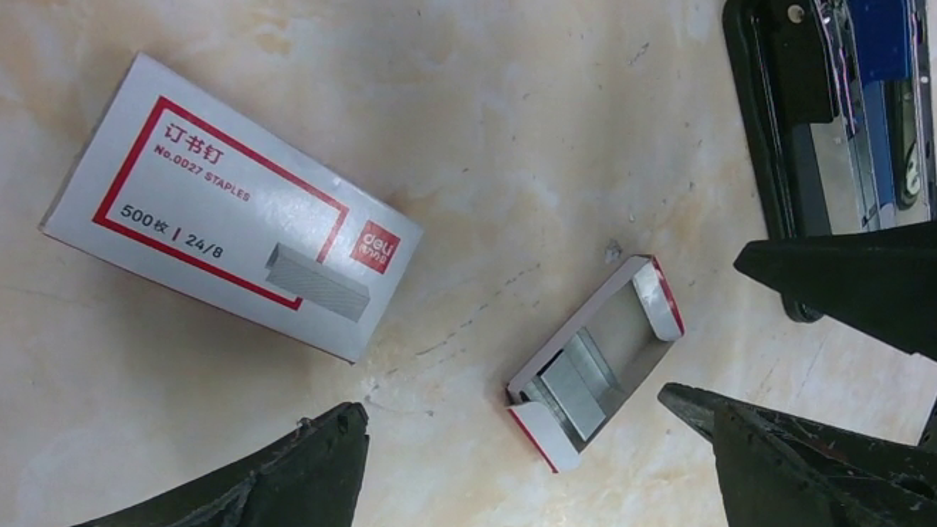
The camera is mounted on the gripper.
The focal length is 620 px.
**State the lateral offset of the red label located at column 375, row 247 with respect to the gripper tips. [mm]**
The horizontal offset in the image from the tool tip to the red label located at column 375, row 247 is 40 millimetres to the left.

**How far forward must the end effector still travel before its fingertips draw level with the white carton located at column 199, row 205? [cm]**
Measured along the approach axis, the fingertips are short of the white carton located at column 199, row 205 by 1.8 centimetres.

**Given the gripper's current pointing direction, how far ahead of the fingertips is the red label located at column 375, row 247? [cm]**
Moving straight along its axis, the tool tip reaches the level of the red label located at column 375, row 247 after 3.2 centimetres.

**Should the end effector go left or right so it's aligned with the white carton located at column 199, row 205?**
With respect to the fingers, the white carton located at column 199, row 205 is located on the left.

